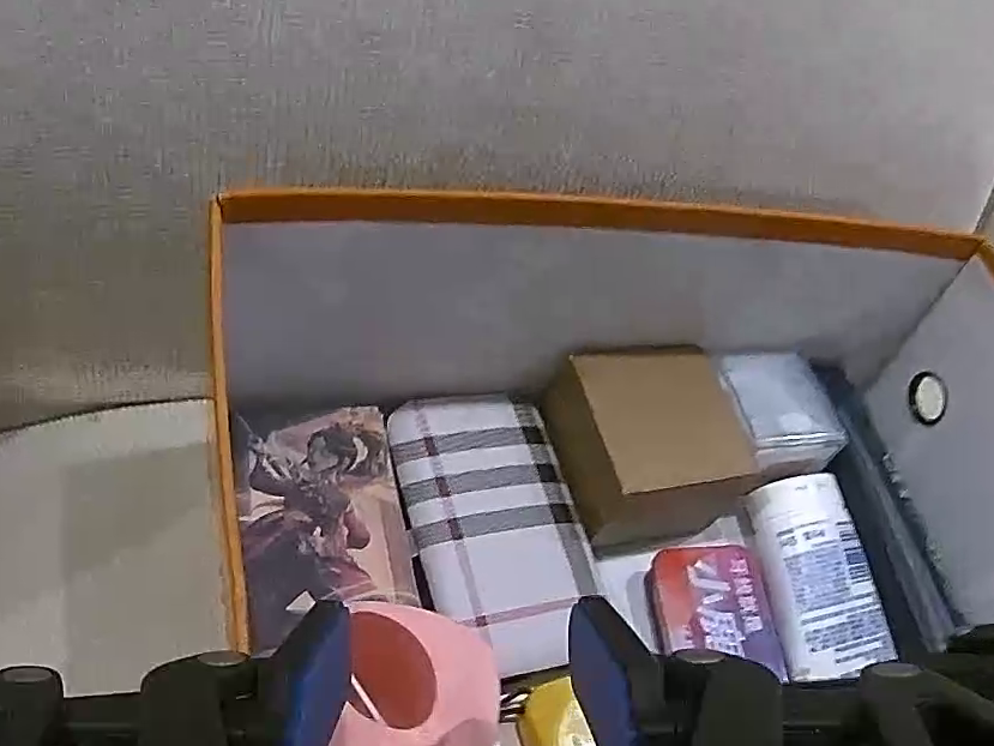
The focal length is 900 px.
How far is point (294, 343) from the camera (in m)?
0.28
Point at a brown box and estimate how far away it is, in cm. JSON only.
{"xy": [646, 432], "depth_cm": 29.7}
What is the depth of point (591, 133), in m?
0.30
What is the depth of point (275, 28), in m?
0.25
